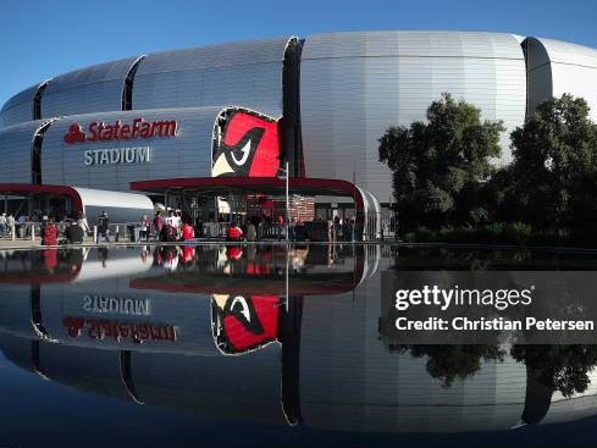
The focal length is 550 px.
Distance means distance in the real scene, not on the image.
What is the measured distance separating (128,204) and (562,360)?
1734 inches

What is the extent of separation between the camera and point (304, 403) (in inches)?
171

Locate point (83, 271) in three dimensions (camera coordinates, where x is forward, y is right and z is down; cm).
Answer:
(1570, -602, 134)

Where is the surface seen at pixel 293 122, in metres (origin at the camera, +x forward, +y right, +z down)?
(68.62, -0.59, -12.56)

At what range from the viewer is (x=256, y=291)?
1126cm

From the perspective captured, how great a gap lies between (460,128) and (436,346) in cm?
3172

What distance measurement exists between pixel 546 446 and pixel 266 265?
48.9 feet

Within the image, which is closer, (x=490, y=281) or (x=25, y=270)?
(x=490, y=281)

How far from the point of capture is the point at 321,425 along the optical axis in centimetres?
389

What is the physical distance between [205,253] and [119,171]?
116ft

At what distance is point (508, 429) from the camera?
380 cm

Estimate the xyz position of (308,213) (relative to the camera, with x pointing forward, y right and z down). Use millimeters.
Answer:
(63776, 1141, -1269)

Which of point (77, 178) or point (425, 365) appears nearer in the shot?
point (425, 365)

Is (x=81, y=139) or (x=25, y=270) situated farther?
(x=81, y=139)

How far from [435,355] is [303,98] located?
62.2 metres

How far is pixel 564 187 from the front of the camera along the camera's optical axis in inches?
1207

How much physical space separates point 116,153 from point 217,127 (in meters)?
10.8

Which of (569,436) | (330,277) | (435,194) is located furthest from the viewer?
(435,194)

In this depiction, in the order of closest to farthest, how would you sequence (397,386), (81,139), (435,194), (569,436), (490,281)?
(569,436) < (397,386) < (490,281) < (435,194) < (81,139)

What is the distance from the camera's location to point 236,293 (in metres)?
10.9

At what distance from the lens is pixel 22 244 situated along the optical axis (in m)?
31.9

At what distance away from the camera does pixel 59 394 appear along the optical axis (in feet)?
14.8

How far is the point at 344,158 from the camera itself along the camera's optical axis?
218 feet
